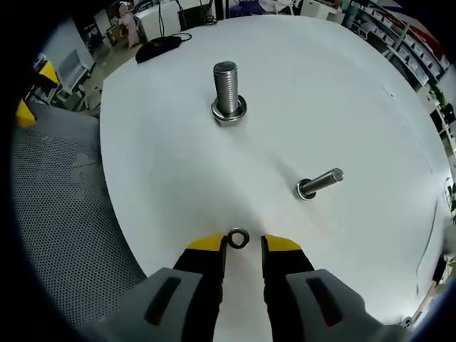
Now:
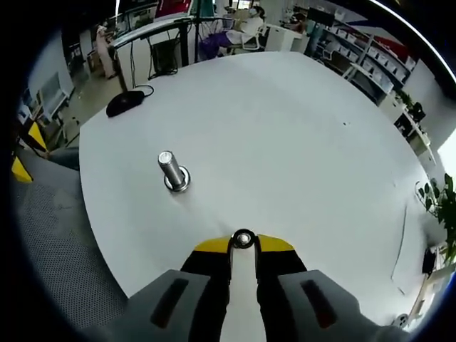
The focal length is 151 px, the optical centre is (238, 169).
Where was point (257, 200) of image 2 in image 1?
[321, 144]
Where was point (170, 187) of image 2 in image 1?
[219, 115]
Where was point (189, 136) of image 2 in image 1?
[239, 71]
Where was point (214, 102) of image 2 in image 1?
[263, 46]
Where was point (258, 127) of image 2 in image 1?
[314, 74]
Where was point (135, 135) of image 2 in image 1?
[172, 72]
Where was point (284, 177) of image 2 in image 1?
[346, 126]
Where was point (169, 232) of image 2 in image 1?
[211, 174]
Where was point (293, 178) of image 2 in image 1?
[354, 130]
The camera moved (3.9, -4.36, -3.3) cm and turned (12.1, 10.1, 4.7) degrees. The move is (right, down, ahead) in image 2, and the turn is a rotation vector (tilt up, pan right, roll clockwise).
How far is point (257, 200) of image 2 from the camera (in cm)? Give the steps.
In image 1: (321, 144)
Lens distortion: too large to triangulate
Depth by eye ~ 20.2 cm
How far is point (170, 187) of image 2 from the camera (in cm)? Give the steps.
In image 1: (219, 115)
Lens distortion: too large to triangulate
Depth by eye ~ 18.2 cm
